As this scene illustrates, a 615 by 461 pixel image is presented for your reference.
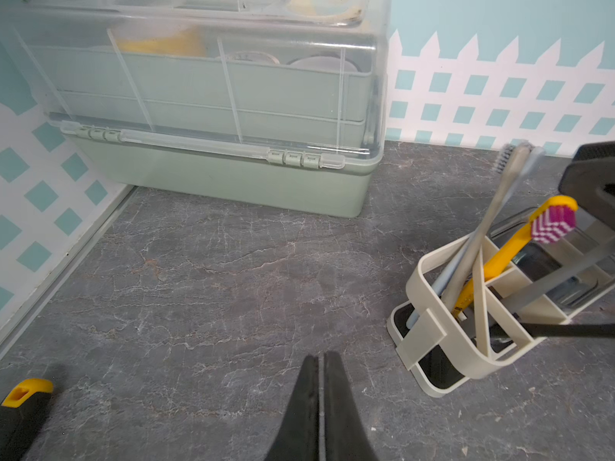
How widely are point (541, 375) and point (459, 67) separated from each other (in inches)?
16.50

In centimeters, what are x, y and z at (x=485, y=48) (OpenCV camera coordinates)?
(28.0, -26.7, 38.4)

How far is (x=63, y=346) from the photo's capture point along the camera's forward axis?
280mm

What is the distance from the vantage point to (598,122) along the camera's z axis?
42.7 centimetres

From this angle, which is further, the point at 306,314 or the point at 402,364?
the point at 306,314

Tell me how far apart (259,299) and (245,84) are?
8.31 inches

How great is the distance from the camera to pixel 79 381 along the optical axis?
260 mm

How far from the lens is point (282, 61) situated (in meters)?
0.22

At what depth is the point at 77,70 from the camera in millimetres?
269

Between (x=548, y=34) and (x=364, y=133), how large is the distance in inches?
14.56

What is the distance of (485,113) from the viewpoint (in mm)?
450

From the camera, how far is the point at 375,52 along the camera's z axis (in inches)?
8.13

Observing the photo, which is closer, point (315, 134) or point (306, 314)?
point (315, 134)

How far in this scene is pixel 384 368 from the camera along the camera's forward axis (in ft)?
0.83

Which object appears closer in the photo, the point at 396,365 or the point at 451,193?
the point at 396,365

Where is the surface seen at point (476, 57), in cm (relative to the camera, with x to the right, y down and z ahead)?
(27.3, -26.1, 39.4)

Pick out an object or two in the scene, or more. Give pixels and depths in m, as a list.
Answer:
- yellow toothbrush (506, 256): 0.178 m
- off-white toothbrush holder (449, 350): 0.177 m

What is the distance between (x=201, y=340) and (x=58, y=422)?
125mm
